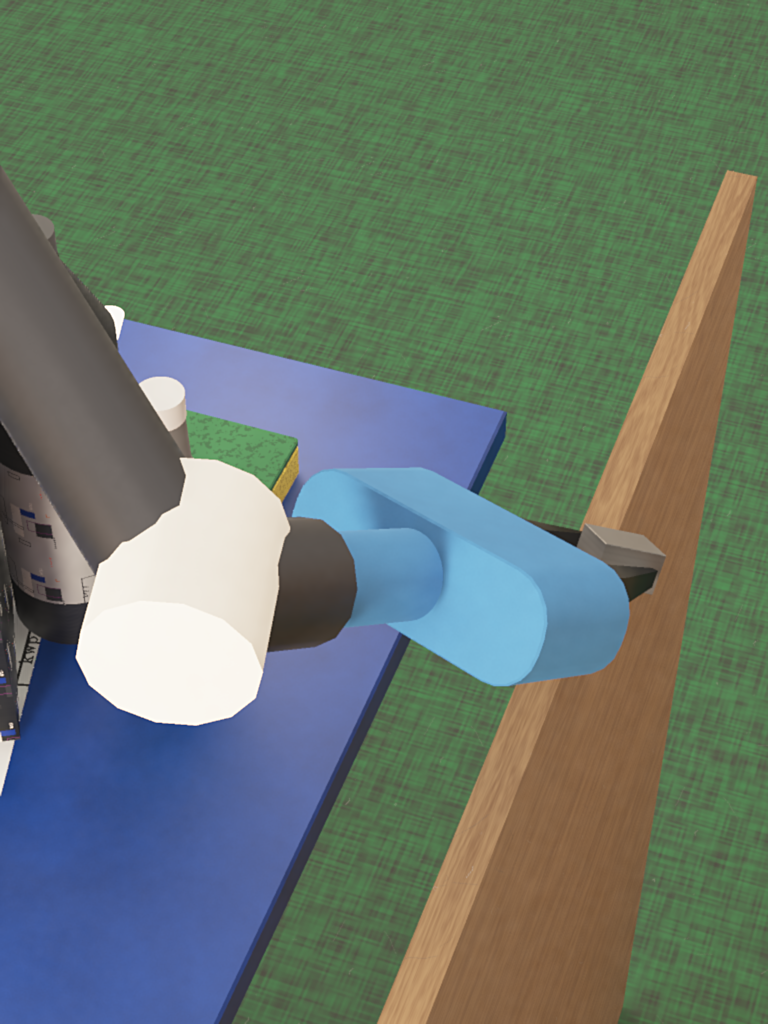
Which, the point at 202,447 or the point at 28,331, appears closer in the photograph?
the point at 28,331

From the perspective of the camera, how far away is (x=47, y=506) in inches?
51.19

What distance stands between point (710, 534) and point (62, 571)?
4.363 ft

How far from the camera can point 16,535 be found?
133.3 cm

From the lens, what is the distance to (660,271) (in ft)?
9.473

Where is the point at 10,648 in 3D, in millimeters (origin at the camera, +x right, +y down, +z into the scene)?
(-239, 87, 1335)

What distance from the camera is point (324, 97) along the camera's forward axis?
125.30 inches

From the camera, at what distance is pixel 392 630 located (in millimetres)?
1403

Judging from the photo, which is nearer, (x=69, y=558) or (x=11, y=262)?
(x=11, y=262)

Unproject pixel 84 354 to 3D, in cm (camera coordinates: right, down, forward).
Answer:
(-11.5, -6.1, 80.4)

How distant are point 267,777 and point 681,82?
2.143m

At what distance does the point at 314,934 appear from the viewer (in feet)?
6.956

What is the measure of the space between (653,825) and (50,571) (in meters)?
1.052

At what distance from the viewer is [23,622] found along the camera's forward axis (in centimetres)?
140.2

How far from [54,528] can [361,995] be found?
909 mm

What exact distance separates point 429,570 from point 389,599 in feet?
0.089

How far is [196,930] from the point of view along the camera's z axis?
4.049ft

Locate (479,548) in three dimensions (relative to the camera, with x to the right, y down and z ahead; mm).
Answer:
(41, 15, 886)

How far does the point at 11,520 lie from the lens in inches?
52.18

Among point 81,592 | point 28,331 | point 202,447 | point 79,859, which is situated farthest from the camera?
point 202,447

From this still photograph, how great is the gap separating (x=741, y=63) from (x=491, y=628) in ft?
8.338

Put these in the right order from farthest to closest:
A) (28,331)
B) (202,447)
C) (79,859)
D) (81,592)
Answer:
(202,447), (81,592), (79,859), (28,331)

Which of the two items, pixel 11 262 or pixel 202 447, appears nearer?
pixel 11 262
